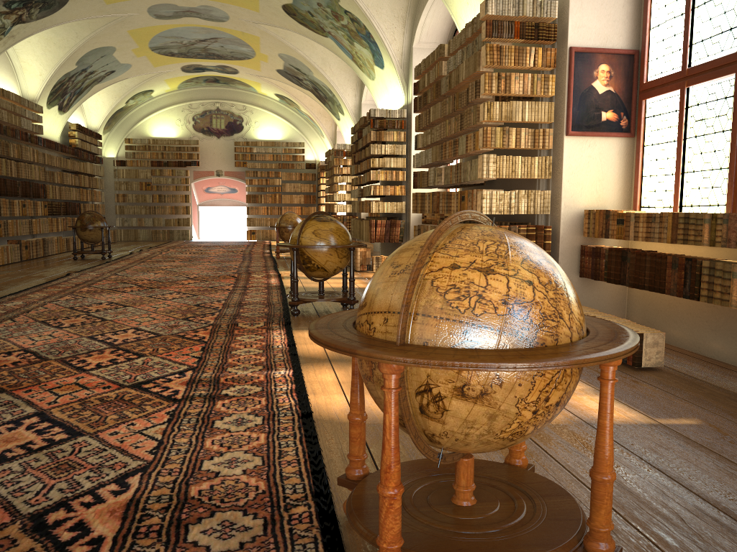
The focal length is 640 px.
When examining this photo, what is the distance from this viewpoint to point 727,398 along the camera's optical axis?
196 inches

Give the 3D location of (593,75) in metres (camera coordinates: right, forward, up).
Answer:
(2.61, 7.40, 2.48)

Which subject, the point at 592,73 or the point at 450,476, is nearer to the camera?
the point at 450,476

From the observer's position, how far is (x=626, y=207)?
302 inches

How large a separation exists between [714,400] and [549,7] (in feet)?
15.5

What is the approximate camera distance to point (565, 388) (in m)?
2.28

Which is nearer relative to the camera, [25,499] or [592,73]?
[25,499]

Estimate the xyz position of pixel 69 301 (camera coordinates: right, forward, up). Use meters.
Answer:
(-4.63, 9.87, -0.20)

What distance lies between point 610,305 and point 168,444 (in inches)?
227

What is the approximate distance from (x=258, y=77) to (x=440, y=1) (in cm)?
1607

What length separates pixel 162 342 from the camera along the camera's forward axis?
22.5 feet

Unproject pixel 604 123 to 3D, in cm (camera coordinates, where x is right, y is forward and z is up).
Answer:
(278, 750, 195)

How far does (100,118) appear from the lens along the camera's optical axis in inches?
1121

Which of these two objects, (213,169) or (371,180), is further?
(213,169)

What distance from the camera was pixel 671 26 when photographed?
688cm

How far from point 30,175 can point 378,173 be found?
38.7 feet

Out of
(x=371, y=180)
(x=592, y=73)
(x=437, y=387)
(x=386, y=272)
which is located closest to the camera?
(x=437, y=387)

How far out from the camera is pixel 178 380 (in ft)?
17.5

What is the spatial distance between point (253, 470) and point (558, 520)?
1.69 metres

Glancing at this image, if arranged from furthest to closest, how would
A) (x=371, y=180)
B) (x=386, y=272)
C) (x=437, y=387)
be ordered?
1. (x=371, y=180)
2. (x=386, y=272)
3. (x=437, y=387)

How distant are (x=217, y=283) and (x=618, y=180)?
7.78m

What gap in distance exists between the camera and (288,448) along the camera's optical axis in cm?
380

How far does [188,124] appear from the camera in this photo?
31088mm
